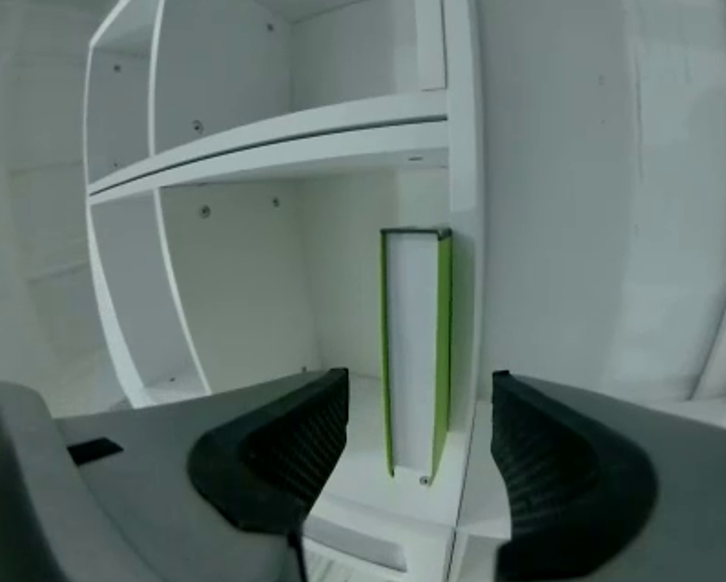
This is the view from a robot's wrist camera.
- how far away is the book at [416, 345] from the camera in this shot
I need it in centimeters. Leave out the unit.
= 14.5
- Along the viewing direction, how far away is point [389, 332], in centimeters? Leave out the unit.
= 14.9
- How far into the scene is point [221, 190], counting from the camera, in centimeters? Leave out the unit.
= 33.0
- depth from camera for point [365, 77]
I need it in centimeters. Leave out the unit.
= 32.8
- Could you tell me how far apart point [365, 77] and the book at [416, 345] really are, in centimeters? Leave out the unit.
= 38.5
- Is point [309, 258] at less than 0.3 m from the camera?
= nope
